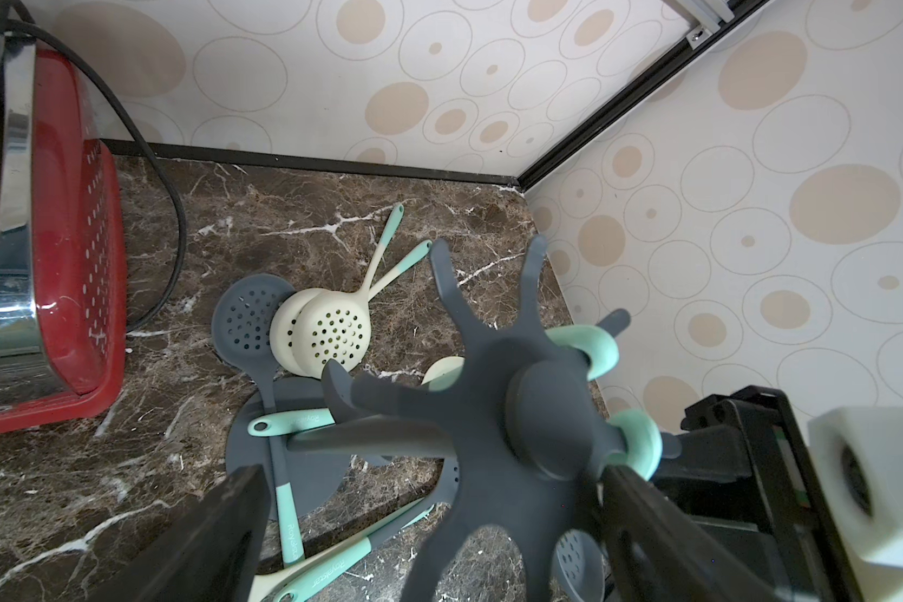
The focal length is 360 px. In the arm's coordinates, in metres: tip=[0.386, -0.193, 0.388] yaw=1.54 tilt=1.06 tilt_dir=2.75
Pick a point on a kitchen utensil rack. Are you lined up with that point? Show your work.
Kitchen utensil rack: pixel (535, 419)
Going straight down, the gripper lands at: (240, 481)
Offset right in the image ≈ 0.020 m
Offset up in the image ≈ 0.015 m
Image right, in the arm's axes = (cos(yaw), sin(yaw)) = (cos(1.54), sin(1.54)) = (0.031, 1.000)
Image up, in the arm's axes = (-sin(yaw), cos(yaw)) = (-1.000, 0.031)
Move = offset right × image right + offset up × image up = 0.020 × (0.031, 1.000) + 0.015 × (-1.000, 0.031) = (-0.014, 0.020) m
Target = tip + move = (0.386, -0.193) + (-0.014, 0.020) = (0.372, -0.173) m
Distance to move = √((-0.014)² + 0.020²) = 0.024 m
Lined up (within 0.02 m)? 0.024 ≥ 0.02, so no
